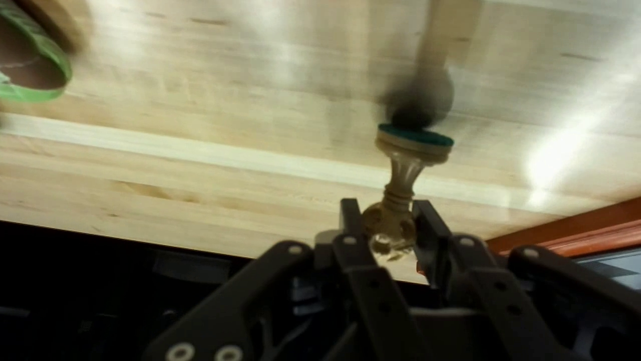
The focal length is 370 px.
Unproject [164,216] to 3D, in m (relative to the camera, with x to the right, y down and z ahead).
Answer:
(-0.143, 0.033, 0.336)

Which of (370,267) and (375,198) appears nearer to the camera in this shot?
(370,267)

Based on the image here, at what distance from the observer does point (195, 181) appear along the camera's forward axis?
0.245 meters

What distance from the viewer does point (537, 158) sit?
0.164 m

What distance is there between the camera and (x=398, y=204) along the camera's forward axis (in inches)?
6.14

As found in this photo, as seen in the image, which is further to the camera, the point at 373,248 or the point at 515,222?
the point at 515,222

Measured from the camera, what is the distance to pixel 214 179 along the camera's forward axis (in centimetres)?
23.8

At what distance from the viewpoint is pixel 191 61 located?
0.134 m

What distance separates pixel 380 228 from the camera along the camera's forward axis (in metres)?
0.153

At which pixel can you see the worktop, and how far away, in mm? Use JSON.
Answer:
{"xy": [225, 120], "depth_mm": 169}

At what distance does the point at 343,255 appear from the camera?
4.50 inches

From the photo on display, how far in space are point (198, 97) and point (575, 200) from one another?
7.79 inches

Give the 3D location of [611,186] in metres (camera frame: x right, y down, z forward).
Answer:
(0.140, 0.003, 0.178)

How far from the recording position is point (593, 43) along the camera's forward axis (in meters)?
0.105

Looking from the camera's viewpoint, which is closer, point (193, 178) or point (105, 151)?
point (105, 151)

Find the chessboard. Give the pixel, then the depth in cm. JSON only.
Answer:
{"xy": [576, 230], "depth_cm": 20.7}

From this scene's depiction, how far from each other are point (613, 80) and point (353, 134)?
3.66 inches

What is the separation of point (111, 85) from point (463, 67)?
0.139 meters

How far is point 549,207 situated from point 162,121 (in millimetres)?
213
